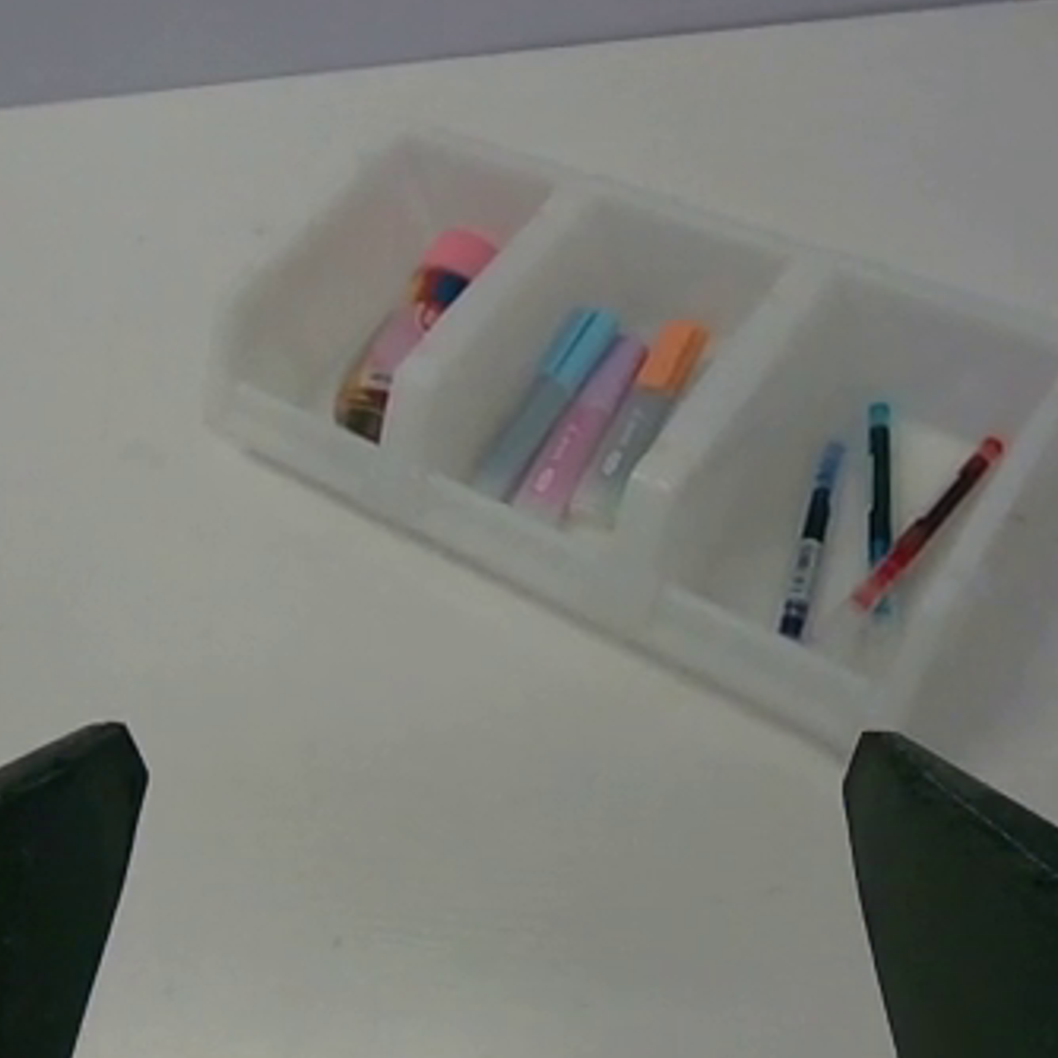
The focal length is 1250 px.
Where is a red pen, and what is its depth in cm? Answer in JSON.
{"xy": [898, 565], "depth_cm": 51.5}
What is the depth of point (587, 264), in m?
0.579
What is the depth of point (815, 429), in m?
0.563
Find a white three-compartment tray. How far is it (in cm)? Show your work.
Position in the image: (818, 334)
Edges: (534, 594), (724, 221)
Span in pixels = sqrt((724 - 534)^2 + (594 - 221)^2) = 419 px
True span: about 18.4 cm
Depth = focal length * true span / span in pixels = 1250 * 18.4 / 419 = 54.9 cm
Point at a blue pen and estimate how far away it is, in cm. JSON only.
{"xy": [806, 571], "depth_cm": 52.9}
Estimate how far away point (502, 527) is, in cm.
52.5
